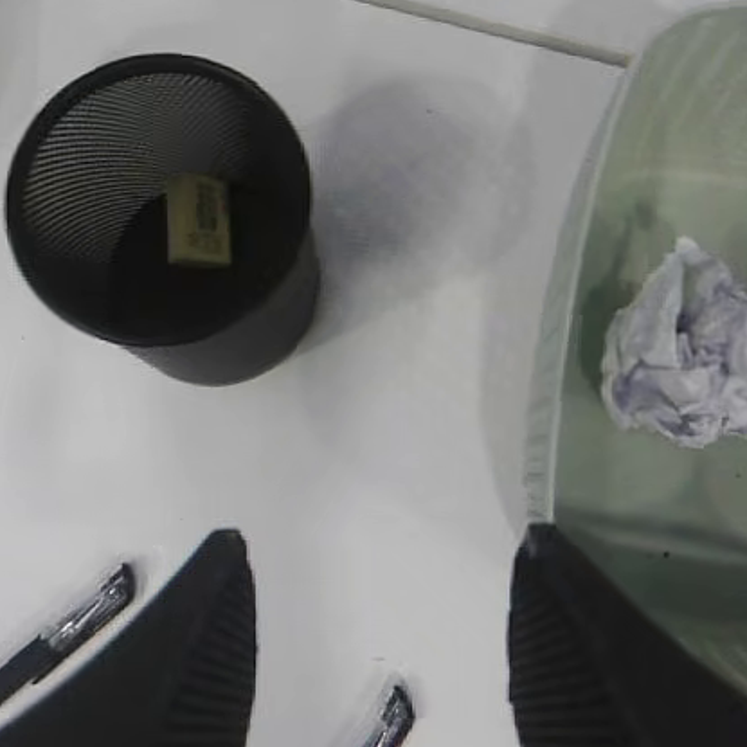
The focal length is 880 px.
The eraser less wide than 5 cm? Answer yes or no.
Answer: Yes
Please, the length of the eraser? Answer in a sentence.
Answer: Based on the photo, the length of the eraser is estimated at 3.4 cm.
